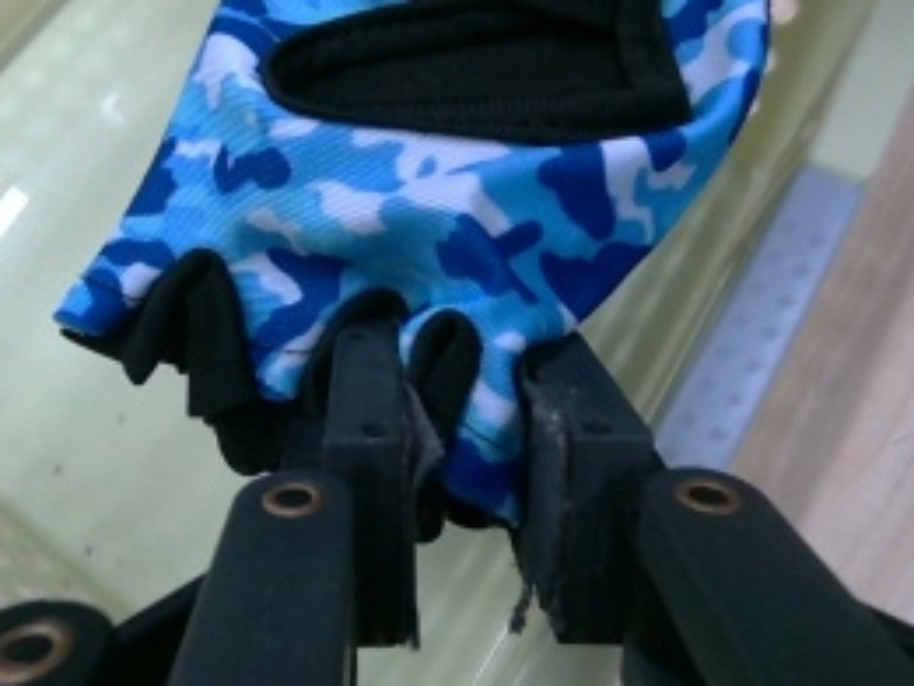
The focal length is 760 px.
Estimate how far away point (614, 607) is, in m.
0.076
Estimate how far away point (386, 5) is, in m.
0.098
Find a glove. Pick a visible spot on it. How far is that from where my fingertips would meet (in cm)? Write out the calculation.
Where the fingertips would meet: pixel (457, 372), depth: about 11.4 cm
Glove: pixel (471, 85), depth: about 9.0 cm
Ahead = object depth - fingertip depth = 9.0 - 11.4 = -2.4 cm
Right of the fingertips: about 0.0 cm
Down from the fingertips: about -3.6 cm
Total distance = sqrt(ahead^2 + right^2 + down^2) = sqrt((-2.4)^2 + 0.0^2 + (-3.6)^2) = 4.3 cm
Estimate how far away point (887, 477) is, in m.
0.176
